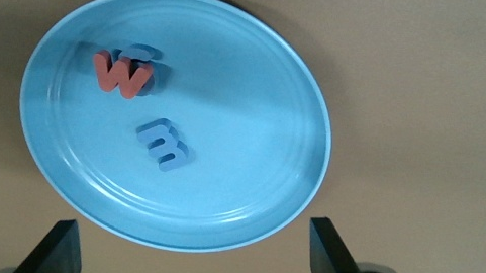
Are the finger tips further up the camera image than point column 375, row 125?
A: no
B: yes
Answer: A: no
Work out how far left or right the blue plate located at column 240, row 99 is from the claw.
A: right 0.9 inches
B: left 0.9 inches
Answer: A: right 0.9 inches
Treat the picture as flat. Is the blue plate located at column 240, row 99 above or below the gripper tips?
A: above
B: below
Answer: A: above
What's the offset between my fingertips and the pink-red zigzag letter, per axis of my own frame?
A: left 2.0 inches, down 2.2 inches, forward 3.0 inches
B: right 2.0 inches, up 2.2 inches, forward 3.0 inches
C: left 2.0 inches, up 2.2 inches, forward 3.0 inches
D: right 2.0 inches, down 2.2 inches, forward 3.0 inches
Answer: C: left 2.0 inches, up 2.2 inches, forward 3.0 inches
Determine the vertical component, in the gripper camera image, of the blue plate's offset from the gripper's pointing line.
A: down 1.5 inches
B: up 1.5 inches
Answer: B: up 1.5 inches
